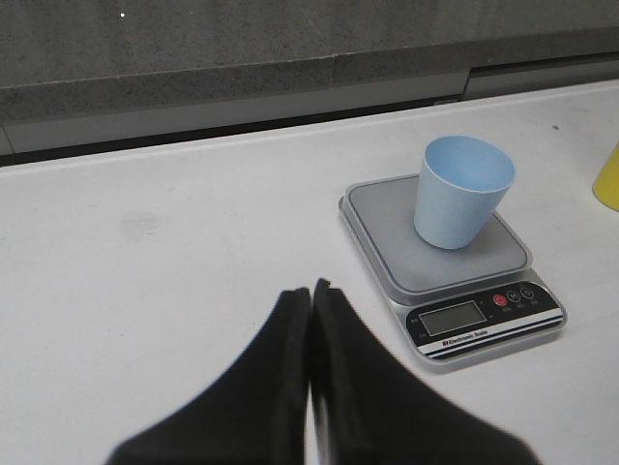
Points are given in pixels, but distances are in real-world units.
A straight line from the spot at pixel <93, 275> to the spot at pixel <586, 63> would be 29.8 inches long.
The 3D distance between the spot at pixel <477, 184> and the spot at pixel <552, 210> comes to 6.9 inches.
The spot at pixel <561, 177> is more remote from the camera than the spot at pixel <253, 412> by 20.6 inches.
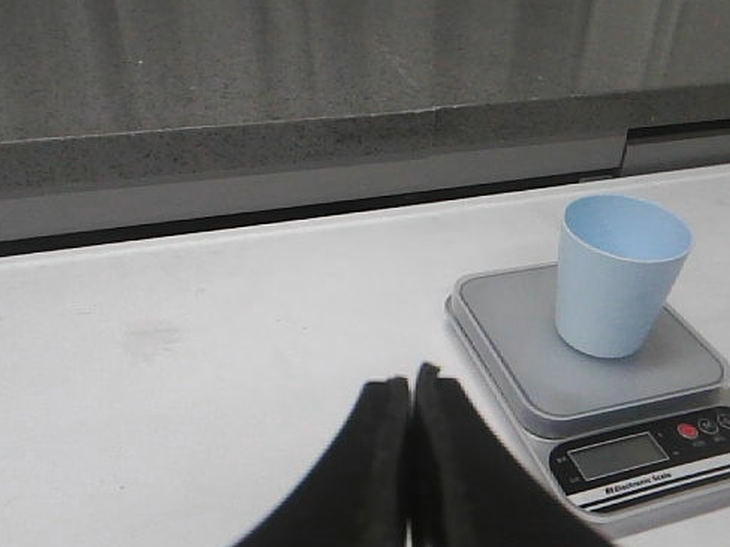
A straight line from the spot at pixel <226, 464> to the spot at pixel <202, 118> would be 11.3 inches long.
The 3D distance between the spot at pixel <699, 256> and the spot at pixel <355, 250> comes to 11.8 inches.
